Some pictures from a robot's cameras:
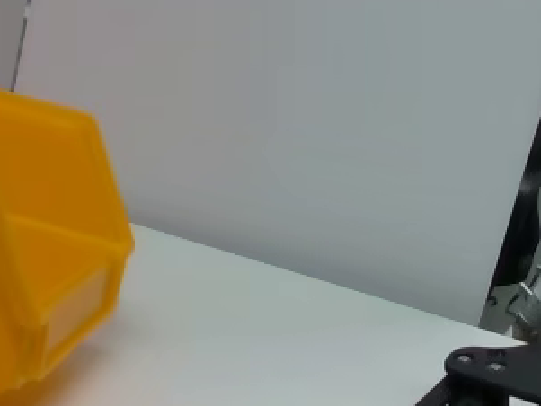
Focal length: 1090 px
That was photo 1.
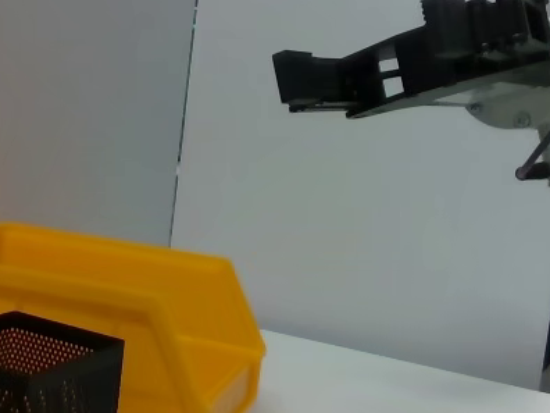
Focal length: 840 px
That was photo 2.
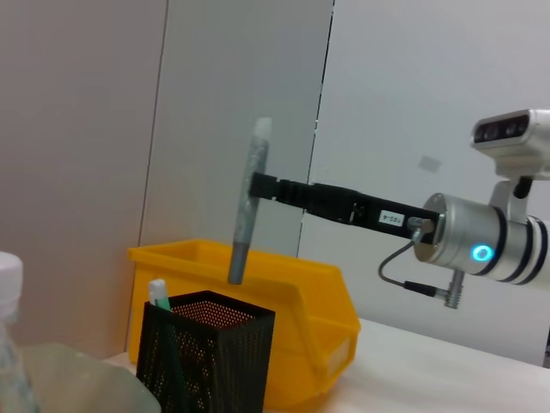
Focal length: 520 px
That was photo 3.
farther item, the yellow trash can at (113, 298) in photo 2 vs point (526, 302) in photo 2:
point (526, 302) in photo 2
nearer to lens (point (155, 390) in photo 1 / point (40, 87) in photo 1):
point (155, 390) in photo 1
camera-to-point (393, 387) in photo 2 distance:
29.6 inches
